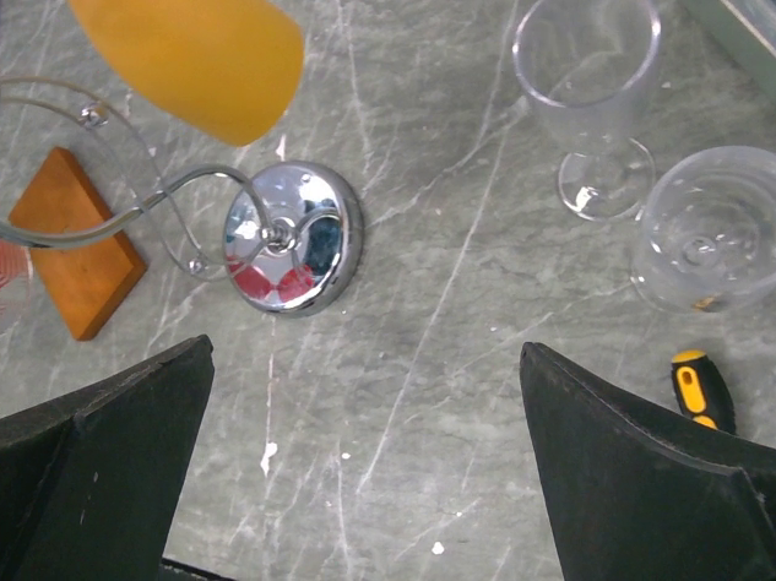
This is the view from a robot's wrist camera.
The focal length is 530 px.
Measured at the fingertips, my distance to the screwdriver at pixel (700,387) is 11.1 inches.
